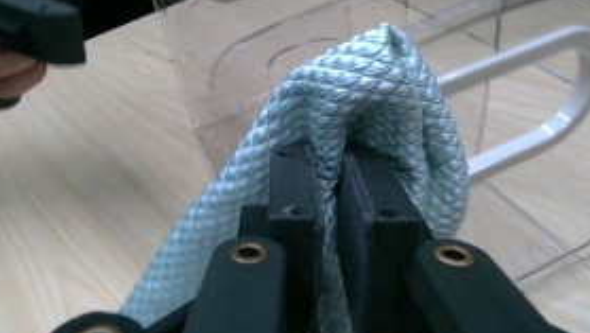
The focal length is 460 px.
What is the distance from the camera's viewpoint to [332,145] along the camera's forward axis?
0.093m

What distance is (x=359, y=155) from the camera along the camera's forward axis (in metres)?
0.092

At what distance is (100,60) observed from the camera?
1.680ft

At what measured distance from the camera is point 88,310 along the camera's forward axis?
244 mm

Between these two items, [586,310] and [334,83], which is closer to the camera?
[334,83]

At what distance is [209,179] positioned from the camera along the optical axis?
317 millimetres

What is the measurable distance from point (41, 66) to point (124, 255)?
119 mm

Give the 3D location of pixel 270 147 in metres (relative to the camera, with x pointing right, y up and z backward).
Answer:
(-0.005, 0.004, -0.095)

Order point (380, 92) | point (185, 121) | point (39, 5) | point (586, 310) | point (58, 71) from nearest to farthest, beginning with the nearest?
point (380, 92) < point (39, 5) < point (586, 310) < point (185, 121) < point (58, 71)

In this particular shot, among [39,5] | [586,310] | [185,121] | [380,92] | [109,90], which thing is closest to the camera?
[380,92]

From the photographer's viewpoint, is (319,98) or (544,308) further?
(544,308)

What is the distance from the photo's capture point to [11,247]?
0.947 feet

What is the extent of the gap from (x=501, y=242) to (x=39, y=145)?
0.358 meters

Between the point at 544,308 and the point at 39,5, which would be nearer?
the point at 39,5

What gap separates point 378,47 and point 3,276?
277mm

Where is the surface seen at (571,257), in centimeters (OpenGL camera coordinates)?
(13.4, -4.4, -23.0)

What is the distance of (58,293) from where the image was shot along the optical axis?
10.01 inches

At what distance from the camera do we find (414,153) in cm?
9.4

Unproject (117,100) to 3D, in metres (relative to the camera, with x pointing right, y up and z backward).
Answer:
(-0.168, 0.062, -0.427)

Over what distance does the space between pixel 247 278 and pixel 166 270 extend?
5.6cm

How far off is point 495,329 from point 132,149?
0.341m

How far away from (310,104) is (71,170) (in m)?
0.310

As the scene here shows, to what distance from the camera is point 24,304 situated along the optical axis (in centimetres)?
25.1
